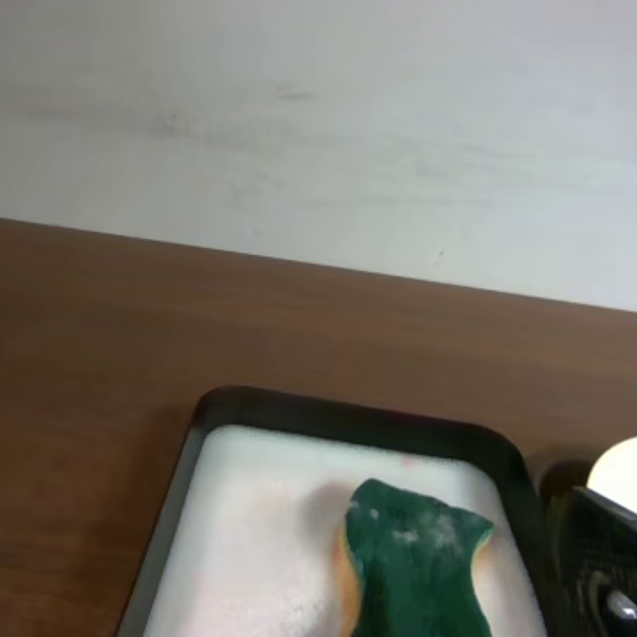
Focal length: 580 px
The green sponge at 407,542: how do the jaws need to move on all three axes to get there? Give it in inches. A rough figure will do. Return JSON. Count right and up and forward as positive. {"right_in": 2, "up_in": -5, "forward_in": 5}
